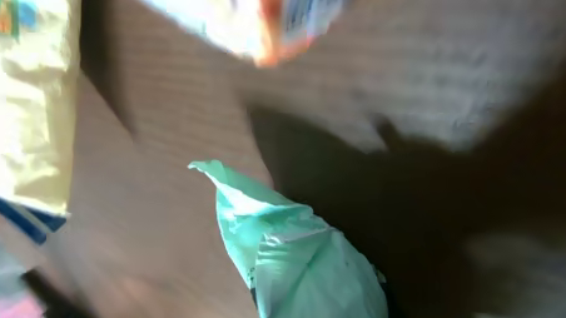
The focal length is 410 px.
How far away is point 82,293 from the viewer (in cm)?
39.5

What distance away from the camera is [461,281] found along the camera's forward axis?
0.258ft

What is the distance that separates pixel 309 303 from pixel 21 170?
9.6 centimetres

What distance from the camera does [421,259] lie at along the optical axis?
0.274 ft

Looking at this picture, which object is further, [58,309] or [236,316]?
[58,309]

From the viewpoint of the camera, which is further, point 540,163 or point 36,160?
point 36,160

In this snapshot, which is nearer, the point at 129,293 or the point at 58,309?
the point at 129,293

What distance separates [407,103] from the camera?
70mm

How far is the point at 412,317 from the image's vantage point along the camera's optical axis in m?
0.094

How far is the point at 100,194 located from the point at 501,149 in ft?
0.641

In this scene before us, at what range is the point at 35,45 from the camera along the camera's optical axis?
0.108m

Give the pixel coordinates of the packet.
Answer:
(307, 291)

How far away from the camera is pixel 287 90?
0.292 feet

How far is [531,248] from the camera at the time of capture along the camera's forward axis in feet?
0.213

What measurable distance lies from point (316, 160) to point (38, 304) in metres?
0.611

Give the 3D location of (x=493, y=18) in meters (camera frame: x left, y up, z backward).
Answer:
(-0.029, 0.020, -0.055)

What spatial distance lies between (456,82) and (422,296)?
0.166 feet

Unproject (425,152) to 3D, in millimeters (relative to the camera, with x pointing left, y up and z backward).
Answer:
(-26, 1, -71)
